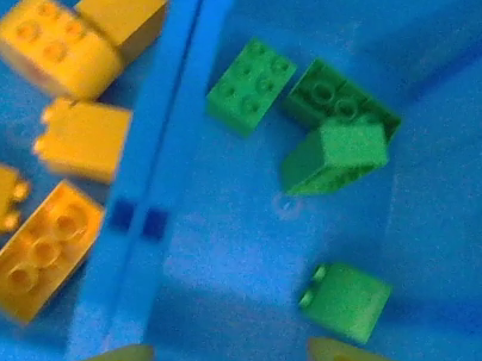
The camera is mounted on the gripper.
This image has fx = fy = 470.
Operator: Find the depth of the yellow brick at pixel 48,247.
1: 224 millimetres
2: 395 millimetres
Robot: 1
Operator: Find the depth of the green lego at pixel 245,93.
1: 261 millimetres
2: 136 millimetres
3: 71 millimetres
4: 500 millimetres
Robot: 1
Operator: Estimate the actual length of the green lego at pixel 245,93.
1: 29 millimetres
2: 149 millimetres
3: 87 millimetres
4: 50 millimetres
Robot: 4
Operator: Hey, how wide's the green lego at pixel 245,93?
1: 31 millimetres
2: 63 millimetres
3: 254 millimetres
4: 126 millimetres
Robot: 1
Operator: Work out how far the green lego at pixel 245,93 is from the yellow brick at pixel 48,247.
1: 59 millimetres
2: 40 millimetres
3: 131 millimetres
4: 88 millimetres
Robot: 3
